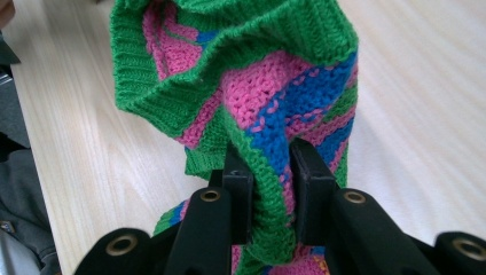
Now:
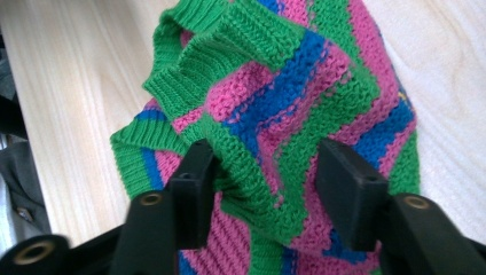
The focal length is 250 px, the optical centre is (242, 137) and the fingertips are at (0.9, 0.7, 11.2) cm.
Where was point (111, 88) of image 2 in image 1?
[105, 119]
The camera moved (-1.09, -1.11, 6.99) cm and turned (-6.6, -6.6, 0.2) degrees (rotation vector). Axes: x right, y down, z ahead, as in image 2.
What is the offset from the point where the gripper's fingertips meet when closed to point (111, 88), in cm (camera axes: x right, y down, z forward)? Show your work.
In image 1: (105, 119)
Lens distortion: small
With the camera's turn undone = (105, 119) rotated by (6.6, 6.6, -0.2) degrees = (139, 92)
Disparity in x = 139 - 111 = 28 px
Pixels from centre = 139 - 242 = -103 px
Depth = (focal length × move right - pixels from centre × move ahead) / disparity = (250 × (-1.09) - (-103) × 6.99) / 28 = (-272.5 - (-719.97)) / 28 = 447.47 / 28 = 16.0 cm
Right of the camera = (x - centre x) × depth / focal length = (111 - 242) × 16.0 / 250 = -8.4 cm
Down from the camera = (y - centre y) × depth / focal length = (88 - 137) × 16.0 / 250 = -3.1 cm
From the fingertips = (right, down, depth) - fingertips = (-8.4, -3.1, 16.0) - (0.9, 0.7, 11.2) = (-9.3, -3.8, 4.8) cm
Would closing now pinch that exact spot? no
